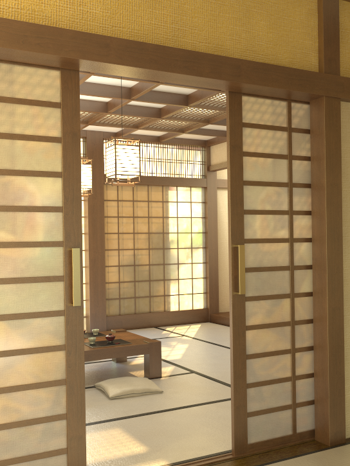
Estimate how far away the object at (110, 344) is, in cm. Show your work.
Edges: (85, 345), (126, 341)
Actual size ~ 40.0 cm
Size in pixels = sqrt((126 - 85)**2 + (345 - 341)**2) = 41 px
Focal length ~ 570 px
Depth = focal length * actual size / size in pixels = 570 * 40.0 / 41 = 556.1 cm
